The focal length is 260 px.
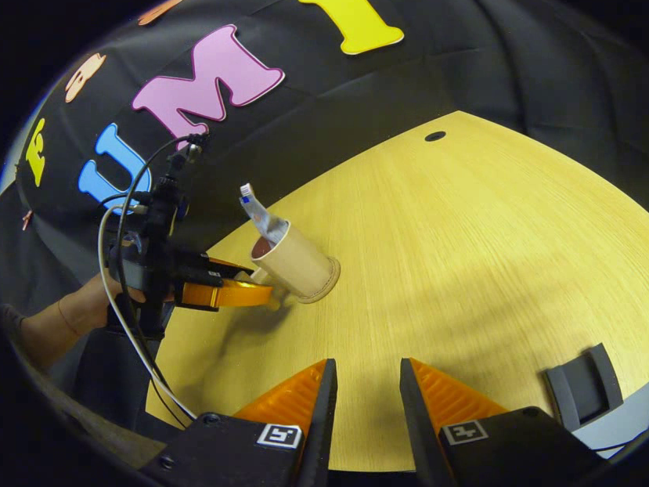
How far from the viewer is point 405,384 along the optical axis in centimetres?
11.0

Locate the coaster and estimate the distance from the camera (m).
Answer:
(327, 286), 0.340 m

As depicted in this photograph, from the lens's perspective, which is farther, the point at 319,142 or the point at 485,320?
the point at 319,142

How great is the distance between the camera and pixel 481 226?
24.8cm

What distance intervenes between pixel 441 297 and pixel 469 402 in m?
0.15

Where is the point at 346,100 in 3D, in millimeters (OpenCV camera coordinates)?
(43, -413, 546)

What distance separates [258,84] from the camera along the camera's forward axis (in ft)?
1.62

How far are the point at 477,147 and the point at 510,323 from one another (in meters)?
0.36

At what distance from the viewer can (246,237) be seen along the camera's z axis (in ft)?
2.40

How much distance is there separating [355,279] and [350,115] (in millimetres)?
504

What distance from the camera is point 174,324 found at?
0.70m

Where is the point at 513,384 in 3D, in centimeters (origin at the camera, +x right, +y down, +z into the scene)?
(13.4, 11.7, 11.7)

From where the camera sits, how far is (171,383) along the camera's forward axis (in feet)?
1.49

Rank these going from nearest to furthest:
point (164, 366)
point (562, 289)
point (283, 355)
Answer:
point (562, 289)
point (283, 355)
point (164, 366)

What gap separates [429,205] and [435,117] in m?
0.44

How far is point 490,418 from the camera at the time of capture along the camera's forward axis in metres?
0.06

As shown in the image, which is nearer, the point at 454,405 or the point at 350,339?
the point at 454,405

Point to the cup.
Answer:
(297, 262)

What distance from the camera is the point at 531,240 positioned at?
7.43 inches
